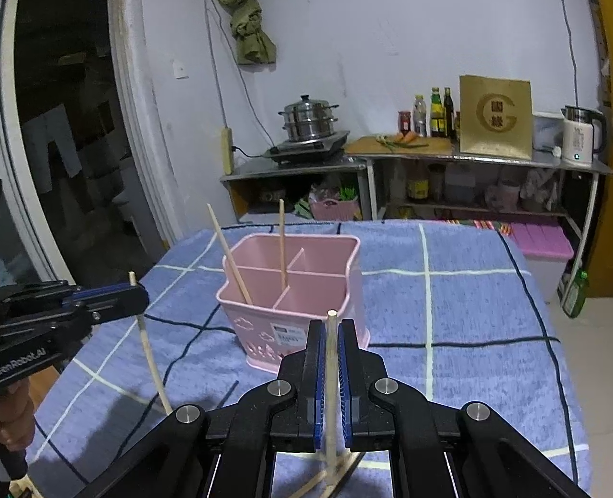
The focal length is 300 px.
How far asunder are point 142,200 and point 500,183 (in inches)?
84.03

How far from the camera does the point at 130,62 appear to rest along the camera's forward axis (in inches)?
36.20

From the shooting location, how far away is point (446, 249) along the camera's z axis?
0.490 meters

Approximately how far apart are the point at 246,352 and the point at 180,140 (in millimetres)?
1152

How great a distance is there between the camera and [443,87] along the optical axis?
1220 millimetres

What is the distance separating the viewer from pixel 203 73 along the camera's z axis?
3.991ft

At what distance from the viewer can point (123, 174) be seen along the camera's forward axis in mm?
1752

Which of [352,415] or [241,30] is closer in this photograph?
[352,415]

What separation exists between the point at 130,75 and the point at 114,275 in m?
1.869

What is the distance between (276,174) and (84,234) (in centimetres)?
291.9

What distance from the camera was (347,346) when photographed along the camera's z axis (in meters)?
0.099

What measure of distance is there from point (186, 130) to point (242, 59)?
2.012ft

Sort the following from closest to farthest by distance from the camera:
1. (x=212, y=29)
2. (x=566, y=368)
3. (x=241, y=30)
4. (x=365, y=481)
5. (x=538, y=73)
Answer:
(x=365, y=481), (x=566, y=368), (x=538, y=73), (x=212, y=29), (x=241, y=30)

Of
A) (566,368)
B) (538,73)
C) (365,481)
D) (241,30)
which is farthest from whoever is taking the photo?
(241,30)

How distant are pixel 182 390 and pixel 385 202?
1308mm

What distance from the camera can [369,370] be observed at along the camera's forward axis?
8.6cm

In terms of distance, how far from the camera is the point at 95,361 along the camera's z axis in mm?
397

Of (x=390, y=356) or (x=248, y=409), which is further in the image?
(x=390, y=356)

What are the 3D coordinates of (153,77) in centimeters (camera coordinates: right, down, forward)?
(-67.5, -73.8, 98.7)

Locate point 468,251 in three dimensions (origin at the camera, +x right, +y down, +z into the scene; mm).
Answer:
(288, 4, 468)

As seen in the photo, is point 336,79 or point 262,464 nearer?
point 262,464

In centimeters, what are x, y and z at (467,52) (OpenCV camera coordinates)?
(78.1, -100.0, 106.7)

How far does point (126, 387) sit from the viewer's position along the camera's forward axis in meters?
0.342
